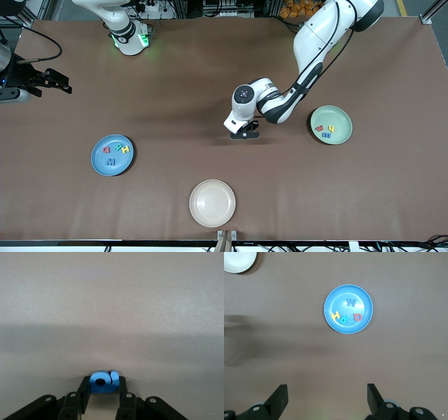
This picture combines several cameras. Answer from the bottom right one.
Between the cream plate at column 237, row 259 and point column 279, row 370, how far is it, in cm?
Best guess: 50.4 cm.

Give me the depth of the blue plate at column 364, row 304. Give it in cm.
The camera is 56.0 cm from the blue plate at column 364, row 304.

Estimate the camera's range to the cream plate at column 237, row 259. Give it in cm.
55.3 cm or so.

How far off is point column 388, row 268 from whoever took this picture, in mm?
Maybe 538 mm.

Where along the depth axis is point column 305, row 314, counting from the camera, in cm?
Roughly 58.6 cm.

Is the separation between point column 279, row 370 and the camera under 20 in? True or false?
False

